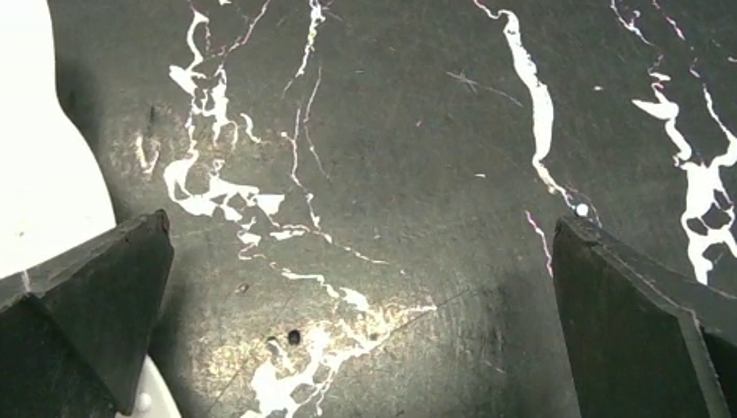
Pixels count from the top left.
[INFO] nearer of the surface at [385, 58] and the surface at [135, 329]: The surface at [135, 329].
[INFO] viewer distance to the surface at [161, 77]: 19 cm.
[INFO] distance from camera to the surface at [453, 212]: 18 cm.
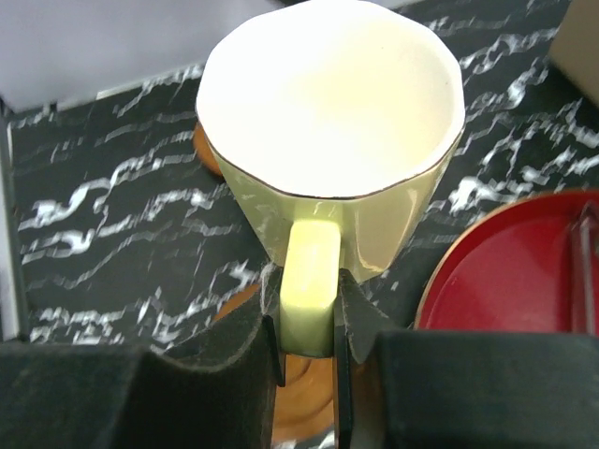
[INFO] nearer of the surface at [1, 186] and the surface at [350, 337]: The surface at [350, 337].
[INFO] viewer distance to the surface at [334, 271]: 11 cm.
[INFO] distance from camera to the surface at [245, 322]: 9 cm.
